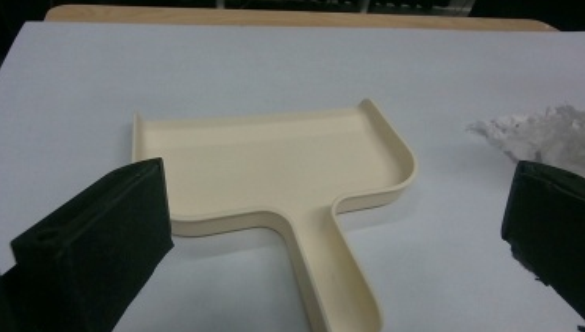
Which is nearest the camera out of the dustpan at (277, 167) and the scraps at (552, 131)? the dustpan
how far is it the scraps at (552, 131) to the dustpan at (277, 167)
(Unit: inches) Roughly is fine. 10 in
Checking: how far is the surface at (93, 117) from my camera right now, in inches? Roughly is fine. 10 in
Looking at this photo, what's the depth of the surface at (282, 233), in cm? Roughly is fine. 19 cm
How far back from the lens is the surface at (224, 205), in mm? 200 mm
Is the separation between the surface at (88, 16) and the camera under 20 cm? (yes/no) no
